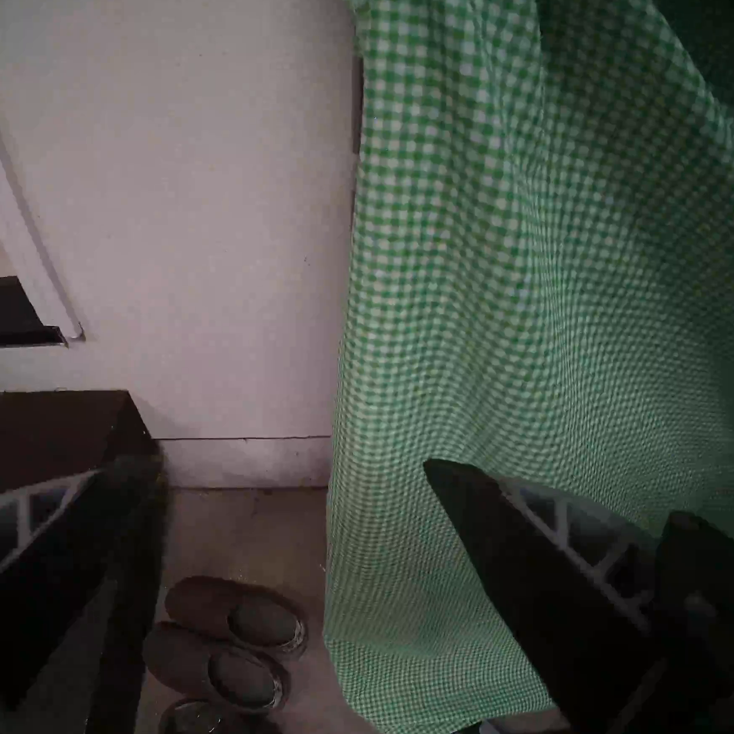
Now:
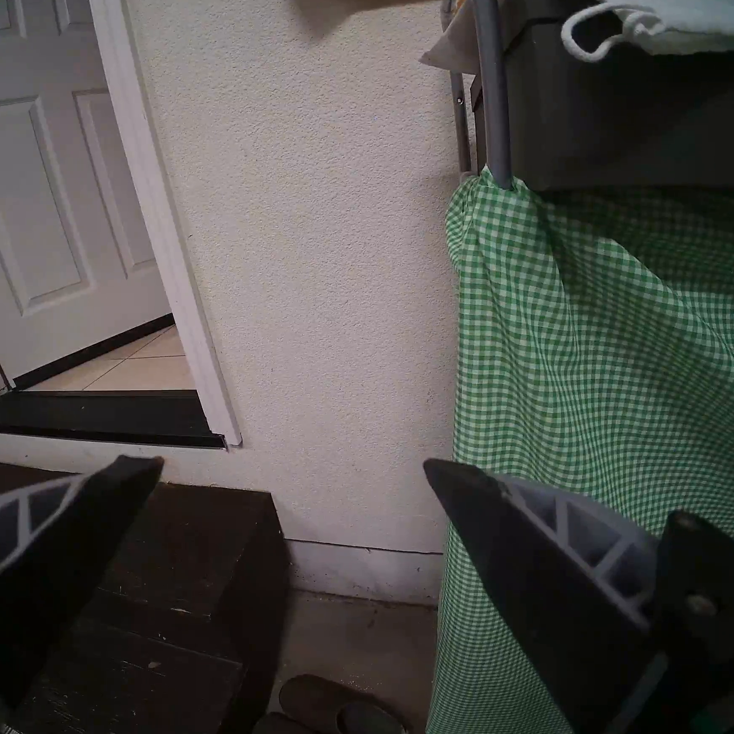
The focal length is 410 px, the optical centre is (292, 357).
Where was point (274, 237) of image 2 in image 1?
[98, 46]
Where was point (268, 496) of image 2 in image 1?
[125, 394]
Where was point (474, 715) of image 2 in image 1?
[375, 622]
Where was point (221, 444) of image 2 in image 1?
[57, 338]
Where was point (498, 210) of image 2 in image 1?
out of view
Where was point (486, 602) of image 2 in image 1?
[387, 506]
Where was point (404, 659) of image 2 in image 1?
[290, 544]
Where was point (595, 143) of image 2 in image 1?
out of view
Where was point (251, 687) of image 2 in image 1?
[132, 603]
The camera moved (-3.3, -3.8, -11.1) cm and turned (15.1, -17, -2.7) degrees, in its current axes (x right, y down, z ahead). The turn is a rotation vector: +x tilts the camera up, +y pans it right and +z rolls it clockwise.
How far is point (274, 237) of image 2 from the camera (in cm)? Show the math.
Same point in image 1: (98, 46)
Lens distortion: too large to triangulate
Estimated depth ≈ 58.7 cm
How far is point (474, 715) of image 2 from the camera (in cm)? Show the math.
Same point in image 1: (375, 622)
Lens distortion: too large to triangulate
Estimated depth ≈ 36.4 cm
